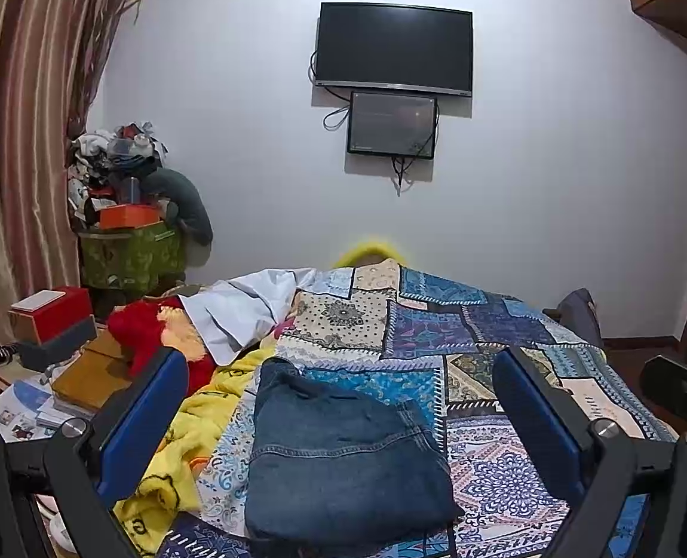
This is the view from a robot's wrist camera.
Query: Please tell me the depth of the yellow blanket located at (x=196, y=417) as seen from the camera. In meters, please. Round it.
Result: It's about 0.49 m away.
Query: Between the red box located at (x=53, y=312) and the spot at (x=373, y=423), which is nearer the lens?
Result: I'd say the spot at (x=373, y=423).
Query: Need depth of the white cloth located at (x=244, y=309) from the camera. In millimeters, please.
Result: Close to 880 mm.
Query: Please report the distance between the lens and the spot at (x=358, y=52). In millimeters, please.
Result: Roughly 1477 mm from the viewpoint.
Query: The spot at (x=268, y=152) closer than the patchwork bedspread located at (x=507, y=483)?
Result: no
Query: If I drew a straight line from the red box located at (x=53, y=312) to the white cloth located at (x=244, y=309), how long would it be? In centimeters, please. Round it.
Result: Roughly 65 cm.
